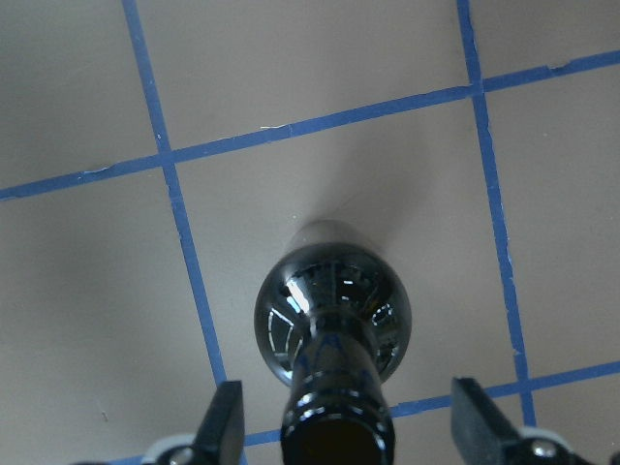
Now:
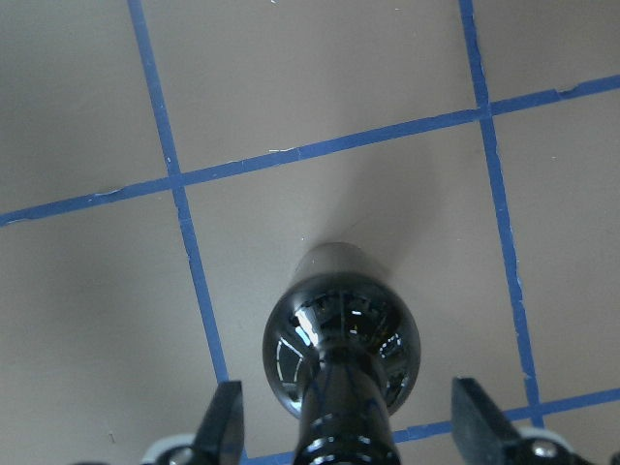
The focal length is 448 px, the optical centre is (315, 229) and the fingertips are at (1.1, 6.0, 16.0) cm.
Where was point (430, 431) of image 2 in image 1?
[421, 407]
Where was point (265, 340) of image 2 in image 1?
[257, 311]
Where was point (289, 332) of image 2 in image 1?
[280, 302]
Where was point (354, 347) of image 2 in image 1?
[345, 313]
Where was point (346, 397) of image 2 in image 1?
[336, 357]
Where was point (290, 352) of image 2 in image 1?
[281, 321]
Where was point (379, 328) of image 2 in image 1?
[370, 298]
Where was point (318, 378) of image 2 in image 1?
[309, 345]
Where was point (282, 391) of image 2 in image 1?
[274, 362]
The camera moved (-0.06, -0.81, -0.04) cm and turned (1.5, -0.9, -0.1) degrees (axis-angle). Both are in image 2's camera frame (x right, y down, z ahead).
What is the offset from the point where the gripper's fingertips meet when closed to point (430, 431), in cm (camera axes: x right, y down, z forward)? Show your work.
Same point in image 1: (421, 407)
Lens distortion: small
Corrected for the turn = (421, 407) rotated by (-1.5, 0.9, 0.1) degrees = (429, 422)
Disparity in y = 422 − 431 = -9 px, too small to triangulate
Depth by eye ≈ 36.2 cm
Right of the camera = (x − centre x) × depth ÷ focal length = (430 − 315) × 36.2 ÷ 448 = 9.3 cm
Down from the camera = (y − centre y) × depth ÷ focal length = (431 − 229) × 36.2 ÷ 448 = 16.3 cm
Offset = (right, down, depth) − fingertips = (9.3, 16.3, 36.2) − (1.1, 6.0, 16.0) = (8.2, 10.3, 20.2) cm
Is that point where the fingertips would close? no
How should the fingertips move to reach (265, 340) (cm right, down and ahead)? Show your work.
Same point in image 1: (257, 311)
Lens distortion: small
Corrected for the turn = (257, 311) rotated by (-1.5, 0.9, 0.1) degrees = (264, 323)
Disparity in y = 323 − 340 = -17 px
Pixels from centre = 323 − 229 = 94 px
Depth = (focal length × move down − pixels from centre × move ahead) ÷ disparity = (448 × (-0.81) − 94 × (-0.04)) ÷ (-17) = (-362.88 − (-3.76)) ÷ (-17) = -359.12 ÷ (-17) = 21.1 cm
Right of the camera = (x − centre x) × depth ÷ focal length = (265 − 315) × 21.1 ÷ 448 = -2.4 cm
Down from the camera = (y − centre y) × depth ÷ focal length = (340 − 229) × 21.1 ÷ 448 = 5.2 cm
Offset = (right, down, depth) − fingertips = (-2.4, 5.2, 21.1) − (1.1, 6.0, 16.0) = (-3.5, -0.8, 5.1) cm
Is that point where the fingertips would close? no
